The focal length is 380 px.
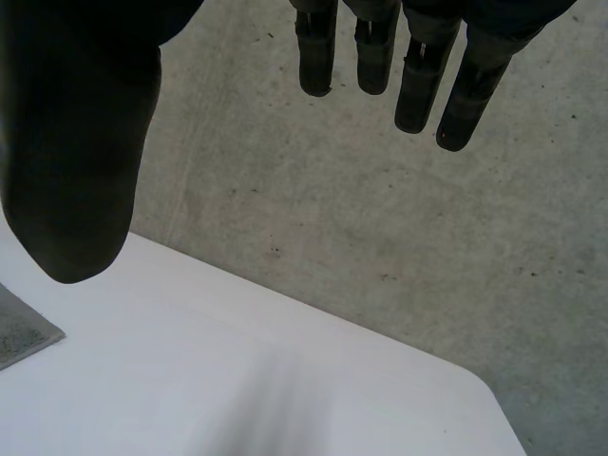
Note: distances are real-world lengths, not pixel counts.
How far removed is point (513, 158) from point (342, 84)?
30.4cm

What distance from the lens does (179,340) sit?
1.584ft

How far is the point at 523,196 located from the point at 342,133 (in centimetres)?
31.7

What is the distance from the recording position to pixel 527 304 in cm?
65.1

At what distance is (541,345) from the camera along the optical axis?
0.662m

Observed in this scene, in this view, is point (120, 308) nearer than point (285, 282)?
Yes

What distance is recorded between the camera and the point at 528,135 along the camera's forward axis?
1.945ft

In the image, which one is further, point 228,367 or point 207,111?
point 207,111

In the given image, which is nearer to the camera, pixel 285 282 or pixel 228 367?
pixel 228 367

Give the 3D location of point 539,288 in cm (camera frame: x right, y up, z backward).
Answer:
(41.2, -11.0, -64.2)

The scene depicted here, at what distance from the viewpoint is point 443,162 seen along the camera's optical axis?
62.2 centimetres

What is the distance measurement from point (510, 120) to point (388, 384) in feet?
1.495

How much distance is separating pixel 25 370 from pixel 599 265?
81.3 cm

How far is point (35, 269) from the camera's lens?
0.517 m

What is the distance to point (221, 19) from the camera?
629 mm

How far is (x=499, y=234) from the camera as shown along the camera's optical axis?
63.3 centimetres

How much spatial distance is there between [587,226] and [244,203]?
581 mm

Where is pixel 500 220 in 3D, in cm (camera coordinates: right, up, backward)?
(33.6, 0.7, -62.8)

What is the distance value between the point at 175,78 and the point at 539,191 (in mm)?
649

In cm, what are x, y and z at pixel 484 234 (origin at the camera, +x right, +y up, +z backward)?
(31.3, -1.6, -63.7)

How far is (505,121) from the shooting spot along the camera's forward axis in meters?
0.594
